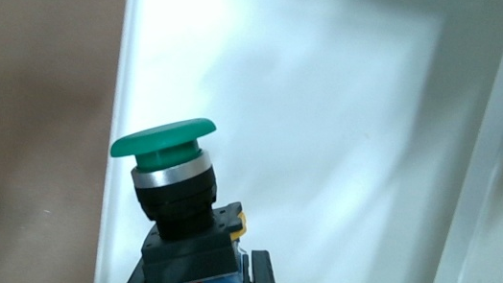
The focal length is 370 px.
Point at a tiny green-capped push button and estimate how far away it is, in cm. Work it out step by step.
Location: (166, 146)
Edge pixels: (159, 127), (169, 166)
Span in pixels = sqrt((169 - 159)**2 + (166 - 127)**2) = 40 px
True span ~ 1.4 cm
Distance = focal length * true span / span in pixels = 370 * 1.4 / 40 = 12.9 cm
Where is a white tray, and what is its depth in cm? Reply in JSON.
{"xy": [349, 41], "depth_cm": 22.7}
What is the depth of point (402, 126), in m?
0.235
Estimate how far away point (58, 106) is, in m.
0.276
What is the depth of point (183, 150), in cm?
13.2
